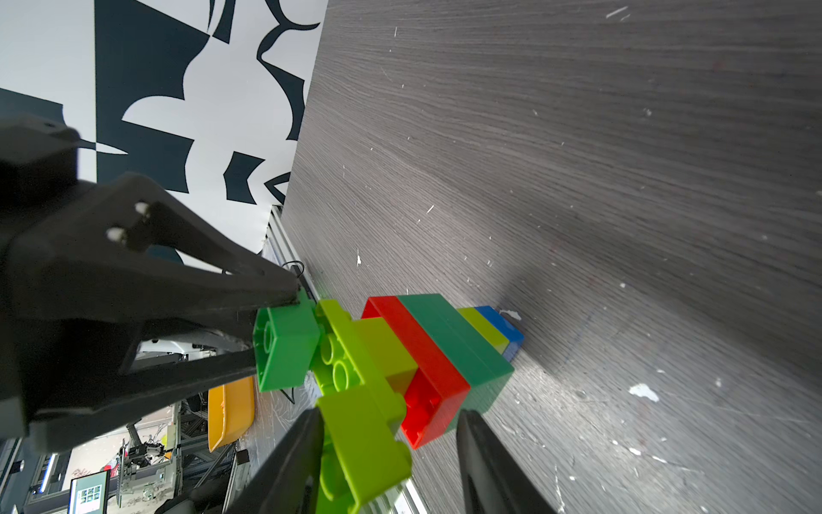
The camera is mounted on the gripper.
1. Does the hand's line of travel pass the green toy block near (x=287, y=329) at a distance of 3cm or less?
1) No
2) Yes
1) No
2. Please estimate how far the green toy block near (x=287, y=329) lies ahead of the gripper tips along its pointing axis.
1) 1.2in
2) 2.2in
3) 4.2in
1) 1.2in
